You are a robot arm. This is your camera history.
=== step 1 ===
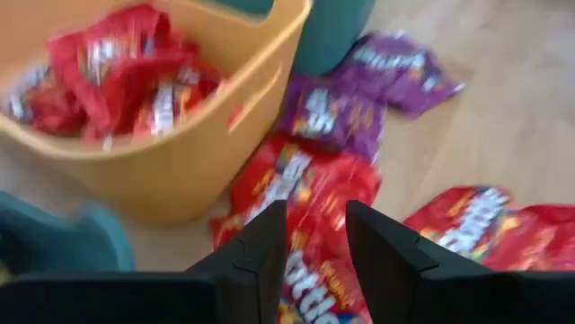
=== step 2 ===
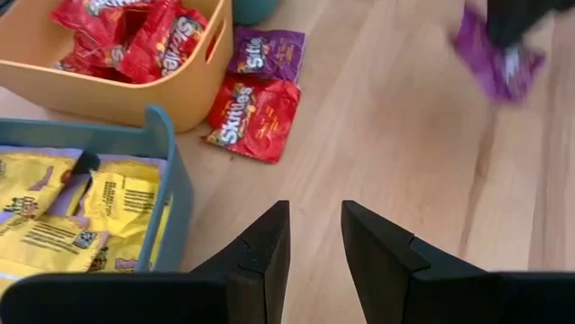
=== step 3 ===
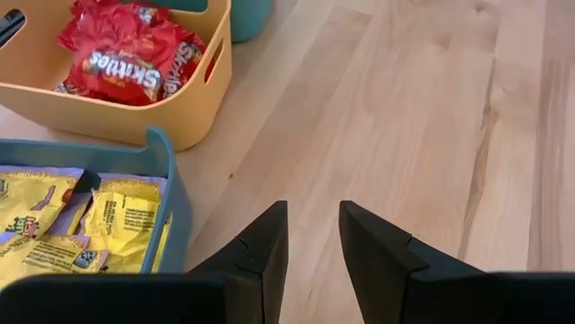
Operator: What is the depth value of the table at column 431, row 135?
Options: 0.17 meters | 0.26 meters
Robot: 0.26 meters
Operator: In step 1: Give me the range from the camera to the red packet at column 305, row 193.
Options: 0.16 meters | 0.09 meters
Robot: 0.16 meters
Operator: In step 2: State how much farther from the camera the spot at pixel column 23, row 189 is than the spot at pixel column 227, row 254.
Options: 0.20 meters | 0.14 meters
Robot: 0.14 meters
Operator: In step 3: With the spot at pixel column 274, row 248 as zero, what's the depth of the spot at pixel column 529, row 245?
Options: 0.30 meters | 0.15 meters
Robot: 0.15 meters
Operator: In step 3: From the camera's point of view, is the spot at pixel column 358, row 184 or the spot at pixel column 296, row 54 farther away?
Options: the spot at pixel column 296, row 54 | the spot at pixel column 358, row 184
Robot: the spot at pixel column 296, row 54
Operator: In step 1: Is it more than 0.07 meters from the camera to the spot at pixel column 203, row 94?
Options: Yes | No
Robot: Yes
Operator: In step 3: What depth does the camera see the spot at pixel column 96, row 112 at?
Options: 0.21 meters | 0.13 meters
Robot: 0.21 meters
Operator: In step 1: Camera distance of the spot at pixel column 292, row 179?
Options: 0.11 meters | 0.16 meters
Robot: 0.16 meters
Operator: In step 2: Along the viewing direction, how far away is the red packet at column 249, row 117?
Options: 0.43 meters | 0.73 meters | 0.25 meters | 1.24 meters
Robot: 0.25 meters
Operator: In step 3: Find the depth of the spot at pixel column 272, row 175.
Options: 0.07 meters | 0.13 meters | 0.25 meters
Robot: 0.25 meters
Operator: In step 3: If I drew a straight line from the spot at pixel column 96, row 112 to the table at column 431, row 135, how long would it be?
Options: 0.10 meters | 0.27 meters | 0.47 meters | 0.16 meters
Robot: 0.27 meters
